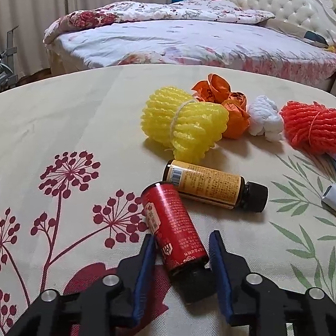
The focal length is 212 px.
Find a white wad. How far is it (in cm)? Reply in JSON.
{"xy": [265, 116], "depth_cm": 17.8}
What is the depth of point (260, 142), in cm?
19.8
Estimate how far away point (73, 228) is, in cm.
12.9
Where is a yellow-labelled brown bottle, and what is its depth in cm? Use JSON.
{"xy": [213, 185], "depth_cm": 13.4}
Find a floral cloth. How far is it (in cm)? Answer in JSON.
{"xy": [75, 121], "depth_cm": 20.5}
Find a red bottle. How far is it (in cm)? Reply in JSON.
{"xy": [175, 228], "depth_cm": 11.2}
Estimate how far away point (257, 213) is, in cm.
14.5
